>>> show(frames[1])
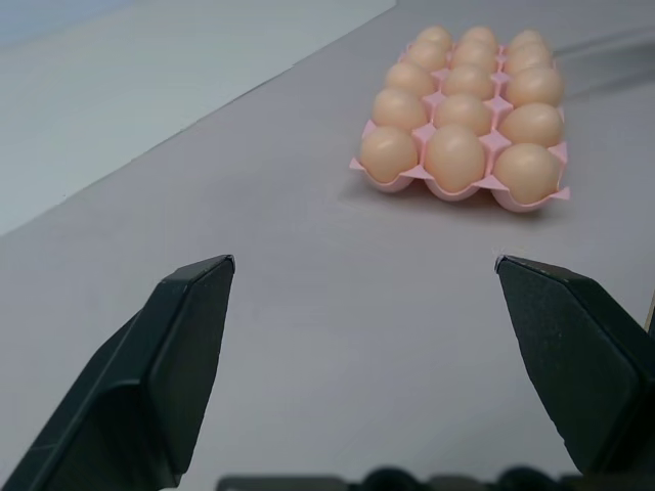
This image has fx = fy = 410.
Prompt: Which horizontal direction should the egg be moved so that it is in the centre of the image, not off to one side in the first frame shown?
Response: left

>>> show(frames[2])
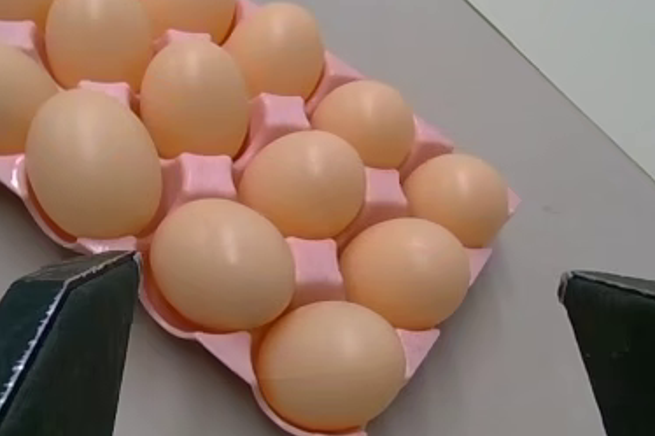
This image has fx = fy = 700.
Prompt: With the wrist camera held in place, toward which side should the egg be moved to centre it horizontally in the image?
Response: right

